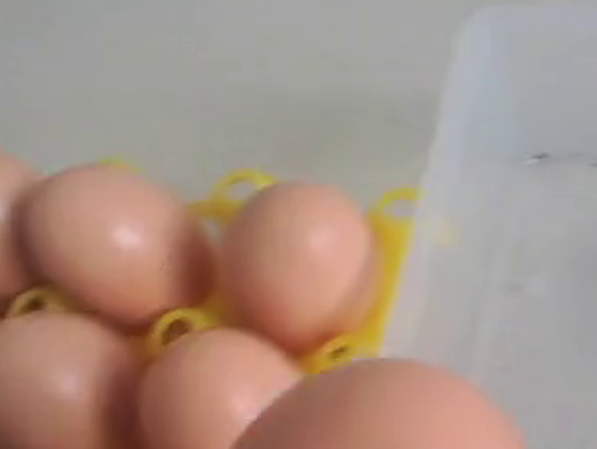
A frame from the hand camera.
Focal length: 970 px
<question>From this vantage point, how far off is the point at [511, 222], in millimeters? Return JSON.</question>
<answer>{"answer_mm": 294}</answer>
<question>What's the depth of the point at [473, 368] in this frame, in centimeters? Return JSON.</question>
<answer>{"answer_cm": 27.4}</answer>
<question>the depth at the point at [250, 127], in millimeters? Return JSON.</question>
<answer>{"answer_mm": 353}</answer>
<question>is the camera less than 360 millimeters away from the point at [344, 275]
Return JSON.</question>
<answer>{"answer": true}</answer>
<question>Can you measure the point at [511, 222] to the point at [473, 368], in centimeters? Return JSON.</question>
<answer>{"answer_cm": 4.9}</answer>
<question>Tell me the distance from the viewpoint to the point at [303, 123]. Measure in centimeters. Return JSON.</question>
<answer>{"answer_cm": 34.5}</answer>
